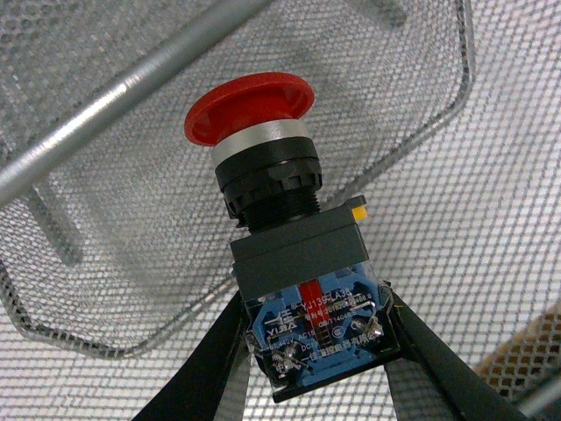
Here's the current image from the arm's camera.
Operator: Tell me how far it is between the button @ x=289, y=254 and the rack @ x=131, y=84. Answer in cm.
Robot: 5.4 cm.
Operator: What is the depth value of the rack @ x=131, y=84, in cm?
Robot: 8.1 cm.
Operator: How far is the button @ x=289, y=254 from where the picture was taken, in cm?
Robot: 8.0 cm.
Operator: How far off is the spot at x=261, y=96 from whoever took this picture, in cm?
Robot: 8.6 cm.
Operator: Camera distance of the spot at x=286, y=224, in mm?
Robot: 81 mm.
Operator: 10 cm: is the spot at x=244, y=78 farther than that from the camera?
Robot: No.
